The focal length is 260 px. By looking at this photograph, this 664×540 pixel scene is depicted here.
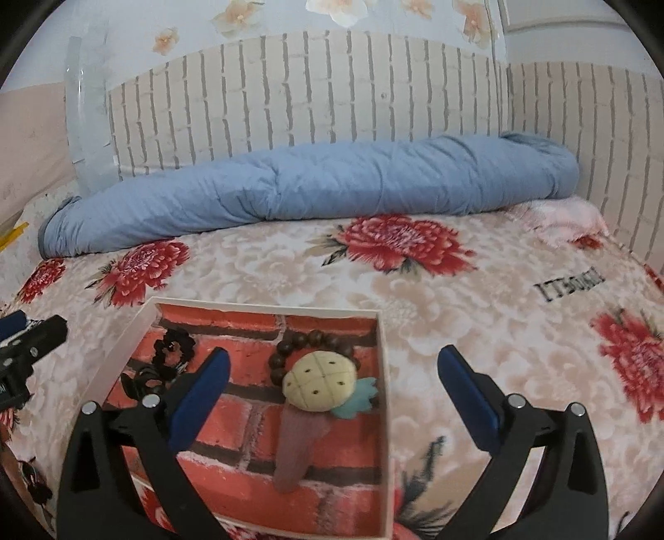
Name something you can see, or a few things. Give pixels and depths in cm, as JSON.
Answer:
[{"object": "plush hair clip", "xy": [317, 384], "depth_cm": 18.9}]

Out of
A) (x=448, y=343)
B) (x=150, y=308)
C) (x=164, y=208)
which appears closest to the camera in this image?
(x=448, y=343)

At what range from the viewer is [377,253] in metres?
0.455

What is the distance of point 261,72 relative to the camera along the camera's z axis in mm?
706

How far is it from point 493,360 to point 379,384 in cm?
13.7

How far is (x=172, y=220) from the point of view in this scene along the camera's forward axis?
54.0cm

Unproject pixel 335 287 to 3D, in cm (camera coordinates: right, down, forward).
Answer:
(0.3, 2.2, 37.0)

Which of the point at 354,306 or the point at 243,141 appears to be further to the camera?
the point at 243,141

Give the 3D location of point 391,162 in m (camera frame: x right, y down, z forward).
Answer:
(0.149, -0.281, 0.598)

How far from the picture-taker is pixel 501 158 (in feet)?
1.823

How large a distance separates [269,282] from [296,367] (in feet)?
0.693

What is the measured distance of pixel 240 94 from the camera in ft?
2.433

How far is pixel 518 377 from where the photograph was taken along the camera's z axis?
0.212 meters

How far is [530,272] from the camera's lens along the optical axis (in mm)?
380

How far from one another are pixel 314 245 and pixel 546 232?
605 millimetres

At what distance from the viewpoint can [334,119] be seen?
84.7 centimetres

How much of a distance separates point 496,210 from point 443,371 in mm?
733

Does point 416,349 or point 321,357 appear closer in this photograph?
point 321,357
